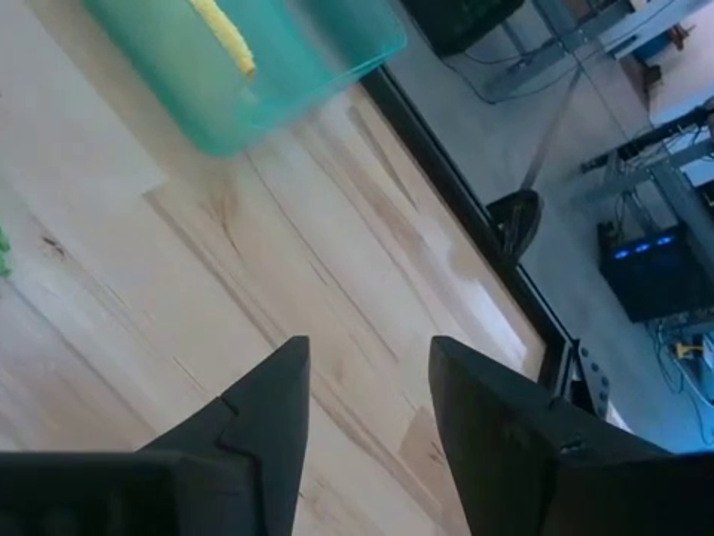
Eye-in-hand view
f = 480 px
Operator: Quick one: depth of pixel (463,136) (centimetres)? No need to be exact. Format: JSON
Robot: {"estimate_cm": 246}
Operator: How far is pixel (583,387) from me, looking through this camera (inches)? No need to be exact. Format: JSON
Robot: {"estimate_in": 19}
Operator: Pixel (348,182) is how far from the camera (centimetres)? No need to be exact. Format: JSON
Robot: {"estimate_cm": 37}
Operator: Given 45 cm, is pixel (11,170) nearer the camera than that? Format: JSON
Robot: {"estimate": true}
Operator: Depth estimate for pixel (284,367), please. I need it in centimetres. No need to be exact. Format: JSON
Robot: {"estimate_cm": 8}
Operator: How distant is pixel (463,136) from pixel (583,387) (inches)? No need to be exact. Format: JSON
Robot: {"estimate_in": 85}
